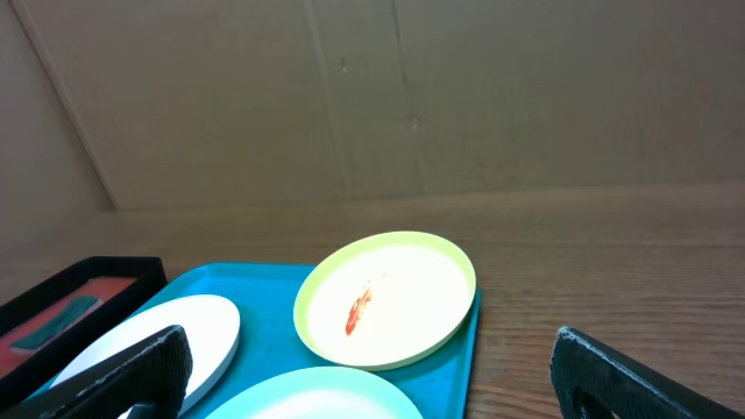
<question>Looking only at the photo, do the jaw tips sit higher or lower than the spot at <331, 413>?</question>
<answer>higher</answer>
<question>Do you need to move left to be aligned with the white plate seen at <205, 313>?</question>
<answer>yes</answer>
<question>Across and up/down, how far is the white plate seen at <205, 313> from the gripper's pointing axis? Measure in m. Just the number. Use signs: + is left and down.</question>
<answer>[+0.19, +0.22]</answer>
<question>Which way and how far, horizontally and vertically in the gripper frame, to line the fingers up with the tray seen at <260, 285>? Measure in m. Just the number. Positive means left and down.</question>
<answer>[+0.14, +0.22]</answer>
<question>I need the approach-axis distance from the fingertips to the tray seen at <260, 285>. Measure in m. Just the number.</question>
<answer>0.33</answer>
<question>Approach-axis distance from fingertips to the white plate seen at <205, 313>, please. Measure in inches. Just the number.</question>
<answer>11</answer>
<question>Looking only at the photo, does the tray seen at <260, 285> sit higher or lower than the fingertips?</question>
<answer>higher</answer>
